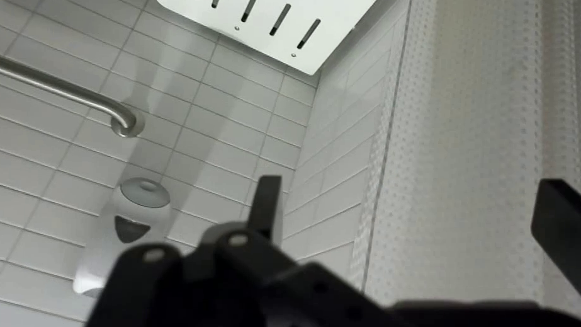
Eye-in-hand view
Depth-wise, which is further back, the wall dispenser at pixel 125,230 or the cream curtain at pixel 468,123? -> the wall dispenser
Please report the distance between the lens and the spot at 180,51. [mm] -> 1360 millimetres
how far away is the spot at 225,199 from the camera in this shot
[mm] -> 1252 millimetres
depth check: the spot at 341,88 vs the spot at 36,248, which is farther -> the spot at 341,88
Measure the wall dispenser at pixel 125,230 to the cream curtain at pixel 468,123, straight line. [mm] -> 841 millimetres
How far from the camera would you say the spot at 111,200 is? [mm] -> 1041 millimetres
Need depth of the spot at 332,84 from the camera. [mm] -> 1333 millimetres
